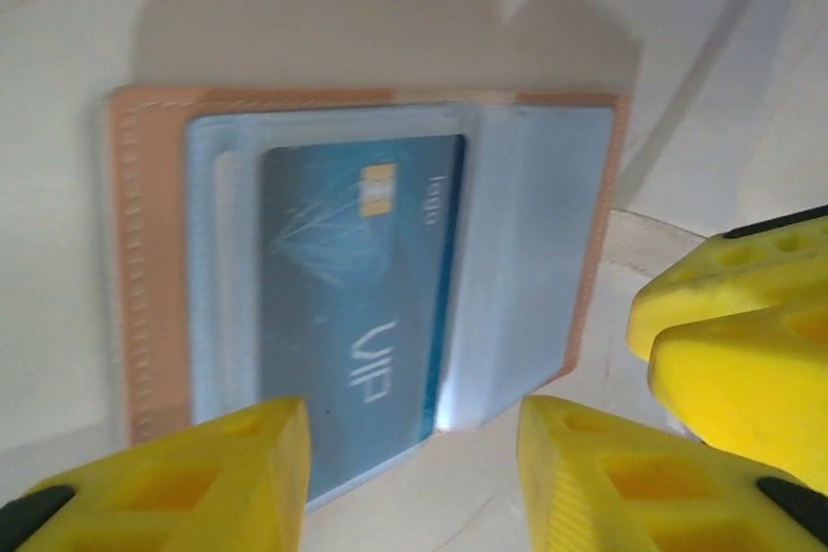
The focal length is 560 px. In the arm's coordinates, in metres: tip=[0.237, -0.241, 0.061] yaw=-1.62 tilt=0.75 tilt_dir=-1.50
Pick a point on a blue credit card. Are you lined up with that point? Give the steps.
Blue credit card: pixel (361, 288)
Spot straight below the gripper: (298, 339)
Gap right in the image ≈ 0.017 m
Gap up in the image ≈ 0.006 m
Image right, in the arm's axes = (cos(yaw), sin(yaw)) = (cos(-1.62), sin(-1.62)) = (-0.049, -0.999)
Image up, in the arm's axes = (-sin(yaw), cos(yaw)) = (0.999, -0.049)
Move = gap right × image right + gap up × image up = 0.017 × (-0.049, -0.999) + 0.006 × (0.999, -0.049) = (0.005, -0.017) m
New position = tip + move = (0.237, -0.241) + (0.005, -0.017) = (0.242, -0.258) m
Length of the move = √(0.005² + (-0.017)²) = 0.018 m
Lined up (within 0.02 m)? 0.018 < 0.02, so yes
